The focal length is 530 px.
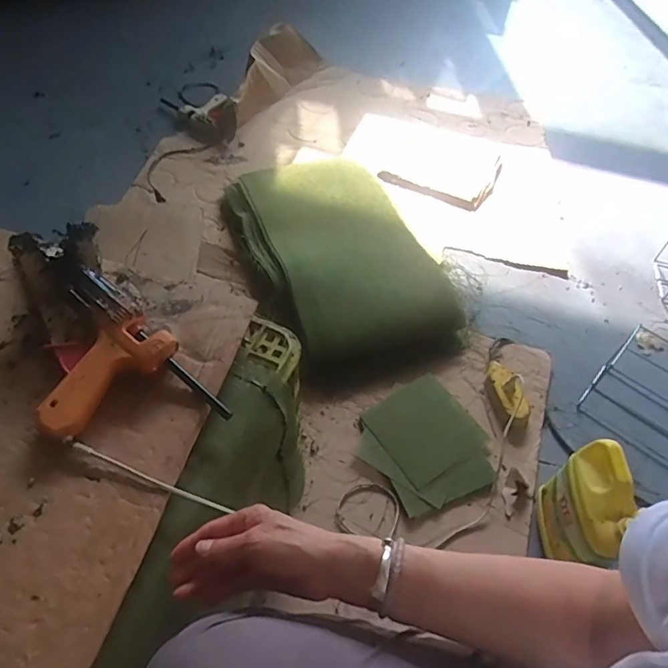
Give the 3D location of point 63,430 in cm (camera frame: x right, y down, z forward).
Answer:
(-27.3, 9.8, 53.4)

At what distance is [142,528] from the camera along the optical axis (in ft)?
1.667

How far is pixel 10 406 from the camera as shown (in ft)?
1.877

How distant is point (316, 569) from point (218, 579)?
0.095 metres

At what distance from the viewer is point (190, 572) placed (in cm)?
44.9

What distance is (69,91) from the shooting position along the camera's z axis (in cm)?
162.3

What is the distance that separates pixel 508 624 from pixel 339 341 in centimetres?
68.9

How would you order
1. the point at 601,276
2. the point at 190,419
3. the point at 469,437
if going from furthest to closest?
the point at 601,276, the point at 469,437, the point at 190,419

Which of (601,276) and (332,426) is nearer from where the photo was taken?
(332,426)

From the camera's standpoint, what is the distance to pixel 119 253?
1.152m

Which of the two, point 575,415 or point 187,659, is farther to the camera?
point 575,415

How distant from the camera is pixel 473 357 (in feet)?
3.534

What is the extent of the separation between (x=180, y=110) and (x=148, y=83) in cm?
21.4

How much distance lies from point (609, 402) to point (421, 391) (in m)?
0.366

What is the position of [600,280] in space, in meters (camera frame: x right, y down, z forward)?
(0.628, -0.125, 1.244)

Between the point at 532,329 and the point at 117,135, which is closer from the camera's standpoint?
the point at 532,329

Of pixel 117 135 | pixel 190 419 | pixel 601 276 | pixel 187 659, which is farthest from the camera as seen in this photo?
pixel 117 135

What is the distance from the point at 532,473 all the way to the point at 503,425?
9.7 centimetres

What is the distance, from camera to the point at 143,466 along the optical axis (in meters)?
0.538

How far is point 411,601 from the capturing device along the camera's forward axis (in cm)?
40.7

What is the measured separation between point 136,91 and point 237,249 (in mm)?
781

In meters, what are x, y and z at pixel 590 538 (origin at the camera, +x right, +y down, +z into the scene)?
(0.346, 0.275, 0.712)

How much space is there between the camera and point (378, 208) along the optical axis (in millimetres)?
1243
